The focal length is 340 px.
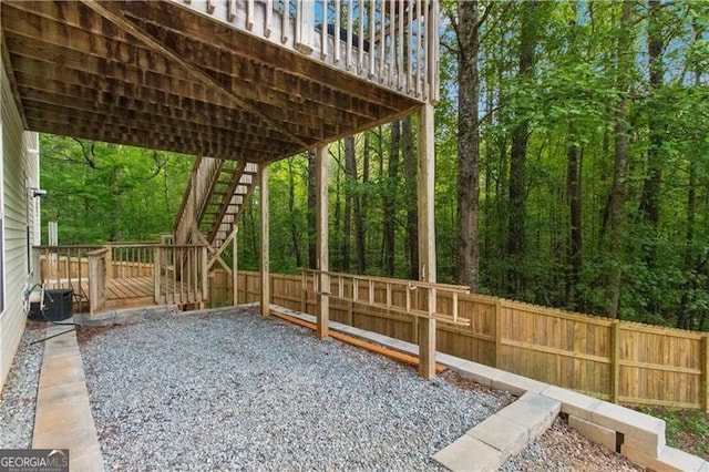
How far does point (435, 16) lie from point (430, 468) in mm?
4169

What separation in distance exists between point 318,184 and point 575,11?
27.2ft

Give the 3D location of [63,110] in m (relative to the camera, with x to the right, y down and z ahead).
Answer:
(-3.57, -1.54, 4.12)

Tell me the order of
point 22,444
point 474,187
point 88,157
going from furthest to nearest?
point 88,157, point 474,187, point 22,444

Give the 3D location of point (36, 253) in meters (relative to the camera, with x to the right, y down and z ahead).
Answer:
(-5.73, 0.31, 6.04)

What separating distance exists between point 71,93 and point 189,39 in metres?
1.84

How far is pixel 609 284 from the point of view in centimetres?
646

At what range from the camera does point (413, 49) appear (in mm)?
3717

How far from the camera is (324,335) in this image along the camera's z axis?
4.94m

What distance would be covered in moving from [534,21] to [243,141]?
6953 millimetres

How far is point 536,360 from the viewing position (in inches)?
190

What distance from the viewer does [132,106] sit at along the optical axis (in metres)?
3.93

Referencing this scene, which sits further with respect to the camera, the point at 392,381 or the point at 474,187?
the point at 474,187

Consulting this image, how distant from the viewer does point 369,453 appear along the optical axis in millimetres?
2342

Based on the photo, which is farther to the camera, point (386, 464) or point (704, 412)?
point (704, 412)

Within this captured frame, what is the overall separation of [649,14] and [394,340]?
6893 mm

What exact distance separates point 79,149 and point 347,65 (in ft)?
50.8

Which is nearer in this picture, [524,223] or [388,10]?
[388,10]

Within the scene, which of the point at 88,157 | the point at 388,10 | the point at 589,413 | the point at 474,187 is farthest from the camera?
the point at 88,157

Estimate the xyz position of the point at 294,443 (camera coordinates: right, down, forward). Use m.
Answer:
(-0.43, 1.49, 2.41)

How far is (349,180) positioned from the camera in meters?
10.2

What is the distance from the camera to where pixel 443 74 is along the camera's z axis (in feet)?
29.9

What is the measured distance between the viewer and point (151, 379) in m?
3.39
